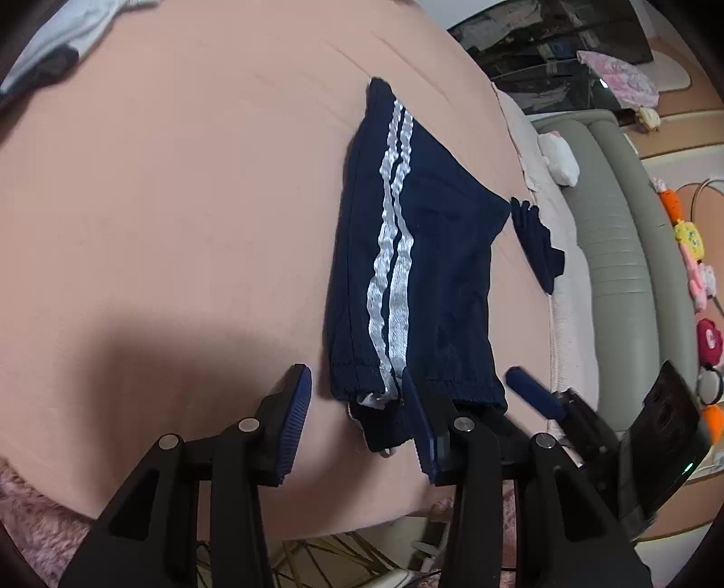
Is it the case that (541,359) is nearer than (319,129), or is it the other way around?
(319,129)

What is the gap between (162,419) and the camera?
7.7 centimetres

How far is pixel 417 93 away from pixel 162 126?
0.29 metres

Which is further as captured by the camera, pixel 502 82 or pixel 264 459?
pixel 502 82

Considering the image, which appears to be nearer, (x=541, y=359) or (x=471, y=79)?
(x=541, y=359)

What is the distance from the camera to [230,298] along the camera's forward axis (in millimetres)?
103

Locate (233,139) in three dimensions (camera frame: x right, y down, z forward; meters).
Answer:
(-0.061, -0.078, 0.110)

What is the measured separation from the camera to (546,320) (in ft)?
1.58

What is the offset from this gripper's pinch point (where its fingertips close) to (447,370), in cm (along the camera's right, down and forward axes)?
(5.4, 0.7, 2.8)

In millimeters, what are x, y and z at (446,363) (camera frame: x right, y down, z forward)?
(53, 37, 159)

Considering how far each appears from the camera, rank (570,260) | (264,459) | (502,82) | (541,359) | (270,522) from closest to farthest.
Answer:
(264,459), (270,522), (541,359), (570,260), (502,82)

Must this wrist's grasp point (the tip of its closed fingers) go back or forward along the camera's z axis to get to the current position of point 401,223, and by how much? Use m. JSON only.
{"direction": "forward", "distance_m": 0.033}

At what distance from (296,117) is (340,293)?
0.11 meters

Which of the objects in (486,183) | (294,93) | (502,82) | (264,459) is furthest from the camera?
(502,82)

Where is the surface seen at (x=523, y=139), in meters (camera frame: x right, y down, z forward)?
(0.574, -0.562, 0.726)

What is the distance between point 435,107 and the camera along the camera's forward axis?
0.933ft

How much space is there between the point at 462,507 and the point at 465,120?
484mm

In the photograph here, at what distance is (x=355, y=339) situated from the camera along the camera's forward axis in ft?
0.42

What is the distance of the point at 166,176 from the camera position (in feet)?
0.29

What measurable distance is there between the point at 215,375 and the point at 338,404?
0.200ft

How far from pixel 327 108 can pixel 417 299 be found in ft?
0.46

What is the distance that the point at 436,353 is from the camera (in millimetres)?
156

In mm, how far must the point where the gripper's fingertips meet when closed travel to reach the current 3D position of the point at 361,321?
25

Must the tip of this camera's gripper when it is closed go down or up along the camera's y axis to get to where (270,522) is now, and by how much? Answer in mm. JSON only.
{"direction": "down", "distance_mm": 66}

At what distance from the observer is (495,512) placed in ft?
0.13

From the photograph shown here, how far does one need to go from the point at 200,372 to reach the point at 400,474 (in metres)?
0.13

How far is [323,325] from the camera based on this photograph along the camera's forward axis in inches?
5.16
